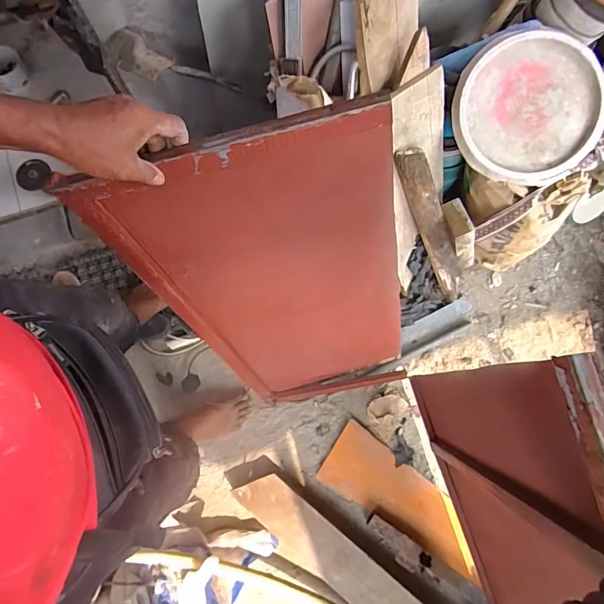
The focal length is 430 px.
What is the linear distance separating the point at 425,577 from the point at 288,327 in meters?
0.796

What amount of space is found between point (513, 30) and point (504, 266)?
25.84 inches

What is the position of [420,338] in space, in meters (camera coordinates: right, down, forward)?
(0.368, 0.115, 1.321)

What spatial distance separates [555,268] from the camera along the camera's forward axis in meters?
1.381

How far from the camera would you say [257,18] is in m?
0.871

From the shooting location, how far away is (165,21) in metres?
0.877

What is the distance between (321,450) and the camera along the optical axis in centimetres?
126.3

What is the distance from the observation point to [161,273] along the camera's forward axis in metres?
0.698

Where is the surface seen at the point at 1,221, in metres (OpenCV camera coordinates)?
(-0.915, -0.244, 1.320)

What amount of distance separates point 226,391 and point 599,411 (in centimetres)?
106.2

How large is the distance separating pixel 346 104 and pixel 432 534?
1.154m

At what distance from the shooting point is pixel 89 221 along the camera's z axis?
573 mm

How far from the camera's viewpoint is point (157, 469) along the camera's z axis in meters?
0.680

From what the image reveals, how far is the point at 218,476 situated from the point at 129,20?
114.1cm

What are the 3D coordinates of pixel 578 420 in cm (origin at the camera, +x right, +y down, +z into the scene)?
(22.9, 9.8, 35.0)

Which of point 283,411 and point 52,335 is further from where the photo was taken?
point 283,411

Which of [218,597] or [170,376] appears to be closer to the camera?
[218,597]

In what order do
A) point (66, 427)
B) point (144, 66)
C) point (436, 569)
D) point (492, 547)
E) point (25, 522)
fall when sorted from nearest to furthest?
point (25, 522) → point (66, 427) → point (144, 66) → point (492, 547) → point (436, 569)

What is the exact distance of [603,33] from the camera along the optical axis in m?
0.974

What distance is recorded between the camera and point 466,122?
97.3cm

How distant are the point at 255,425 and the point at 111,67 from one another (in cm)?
96.3

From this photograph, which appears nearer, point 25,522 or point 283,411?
point 25,522

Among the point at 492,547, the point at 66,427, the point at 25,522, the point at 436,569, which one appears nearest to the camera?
the point at 25,522
